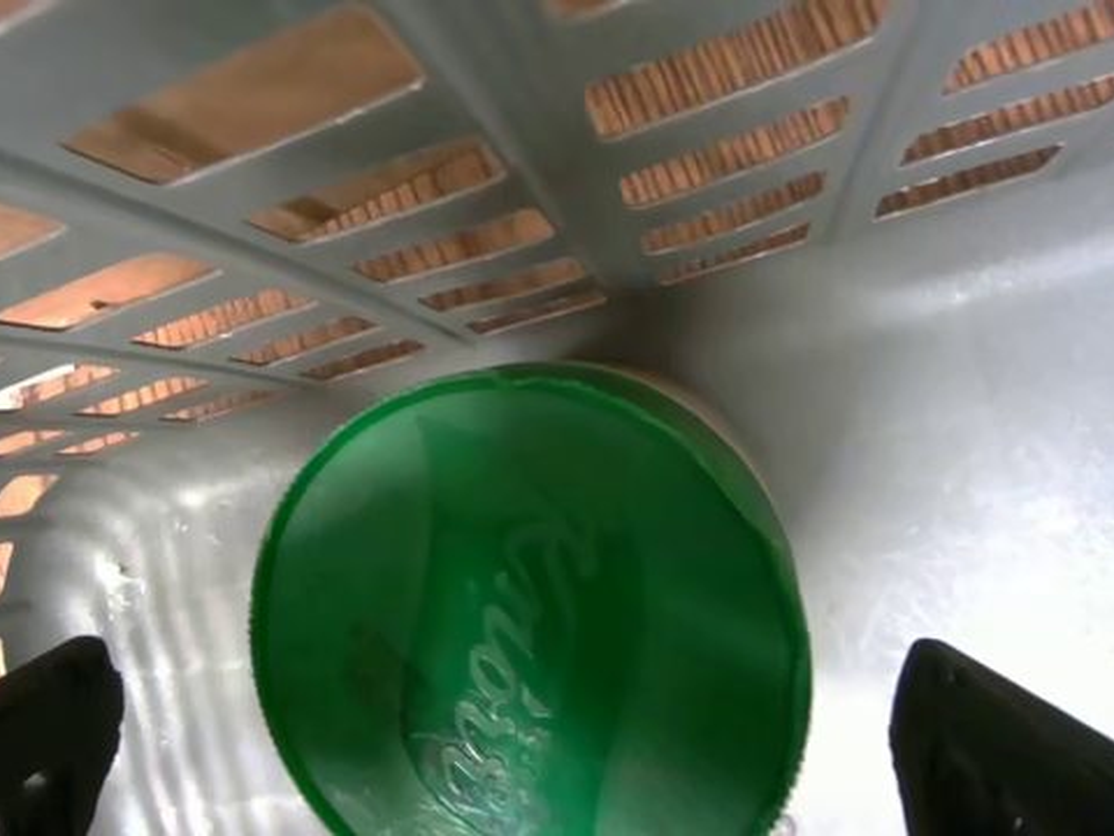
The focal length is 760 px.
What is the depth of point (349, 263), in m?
0.097
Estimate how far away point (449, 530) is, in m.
0.085
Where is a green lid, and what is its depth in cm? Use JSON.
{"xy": [530, 616], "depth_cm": 8.3}
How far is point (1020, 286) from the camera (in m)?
0.134
